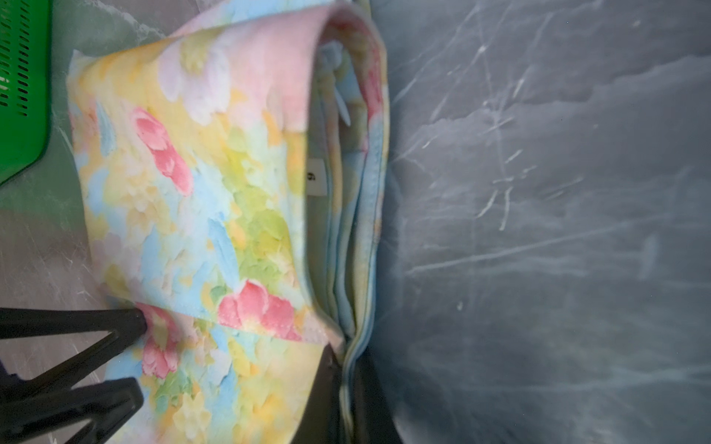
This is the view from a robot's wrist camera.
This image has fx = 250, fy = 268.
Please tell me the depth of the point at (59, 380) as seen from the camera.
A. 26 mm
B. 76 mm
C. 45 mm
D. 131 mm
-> D
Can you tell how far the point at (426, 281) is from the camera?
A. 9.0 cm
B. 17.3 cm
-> A
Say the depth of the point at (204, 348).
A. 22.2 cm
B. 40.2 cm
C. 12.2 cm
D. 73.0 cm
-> C
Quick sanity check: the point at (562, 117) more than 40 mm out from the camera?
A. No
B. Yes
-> B
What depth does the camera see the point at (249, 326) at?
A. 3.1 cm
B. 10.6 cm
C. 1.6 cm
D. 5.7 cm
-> B
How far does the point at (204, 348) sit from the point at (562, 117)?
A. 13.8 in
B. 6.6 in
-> B
